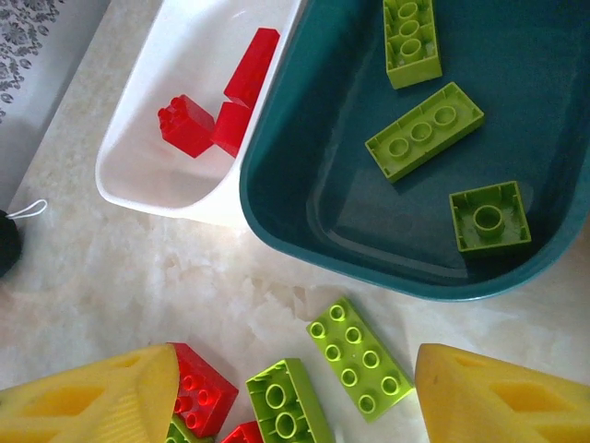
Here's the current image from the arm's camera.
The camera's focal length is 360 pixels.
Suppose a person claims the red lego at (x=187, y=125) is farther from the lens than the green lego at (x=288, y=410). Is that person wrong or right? Right
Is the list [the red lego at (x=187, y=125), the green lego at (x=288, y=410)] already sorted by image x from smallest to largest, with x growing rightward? Yes
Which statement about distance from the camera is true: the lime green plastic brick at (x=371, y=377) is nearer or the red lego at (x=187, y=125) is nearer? The lime green plastic brick is nearer
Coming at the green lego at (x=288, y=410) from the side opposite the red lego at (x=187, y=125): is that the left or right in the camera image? Right
